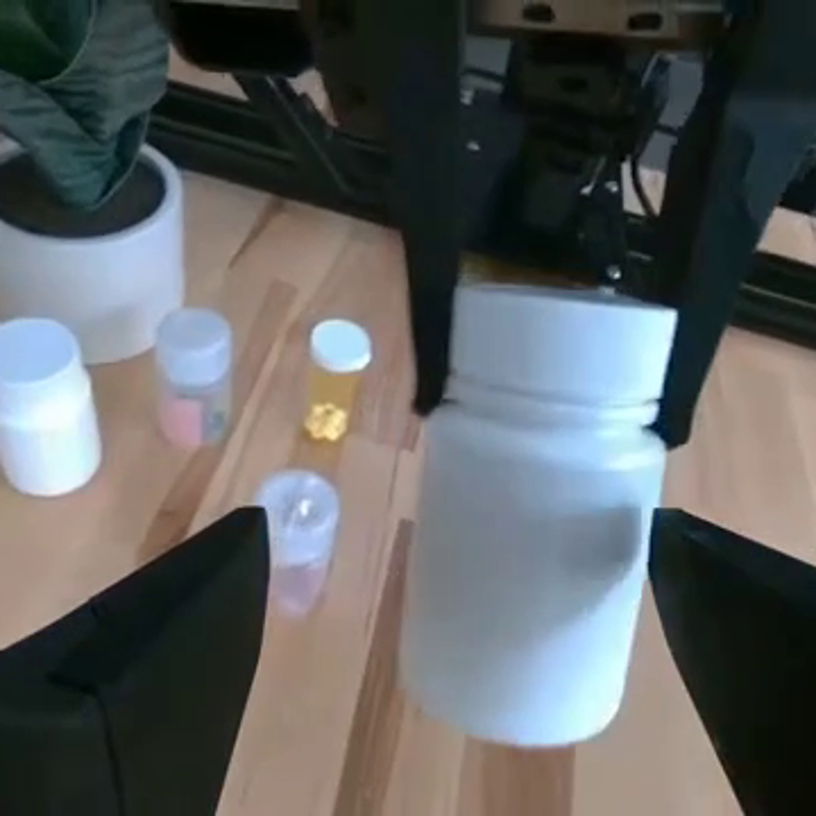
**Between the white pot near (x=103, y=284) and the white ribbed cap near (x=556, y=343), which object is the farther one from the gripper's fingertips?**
white pot

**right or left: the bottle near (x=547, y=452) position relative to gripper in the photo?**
right

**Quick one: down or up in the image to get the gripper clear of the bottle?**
down

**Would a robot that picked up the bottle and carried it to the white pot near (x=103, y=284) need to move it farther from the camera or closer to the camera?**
farther

